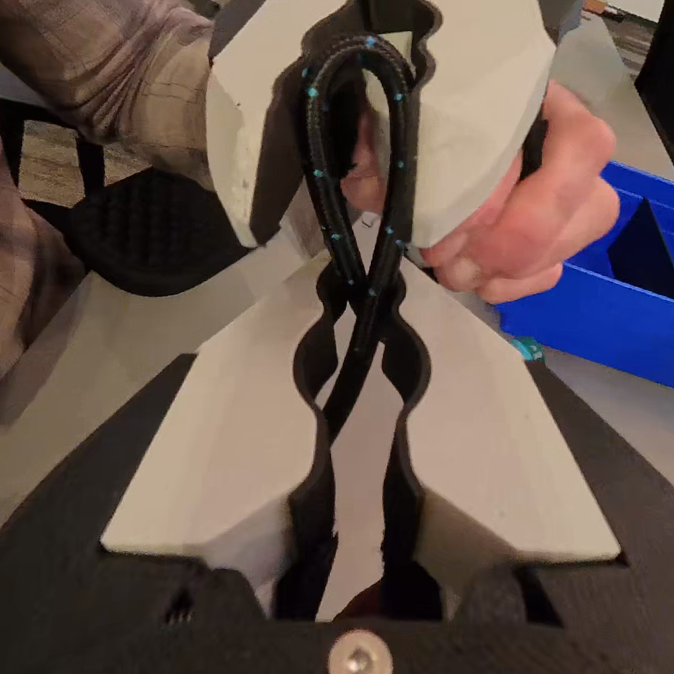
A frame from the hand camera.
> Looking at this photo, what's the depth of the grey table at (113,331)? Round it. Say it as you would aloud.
Thirty-nine centimetres
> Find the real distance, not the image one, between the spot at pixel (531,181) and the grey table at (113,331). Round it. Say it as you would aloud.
Thirty-two centimetres
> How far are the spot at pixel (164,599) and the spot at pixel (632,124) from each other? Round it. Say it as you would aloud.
One hundred twenty-five centimetres
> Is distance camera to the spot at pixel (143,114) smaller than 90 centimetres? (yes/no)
Yes
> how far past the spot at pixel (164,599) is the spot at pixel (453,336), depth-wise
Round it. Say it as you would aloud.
Four centimetres
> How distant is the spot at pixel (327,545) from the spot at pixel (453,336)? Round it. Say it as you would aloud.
Twenty-six centimetres
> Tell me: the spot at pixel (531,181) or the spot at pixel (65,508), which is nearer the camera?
The spot at pixel (65,508)
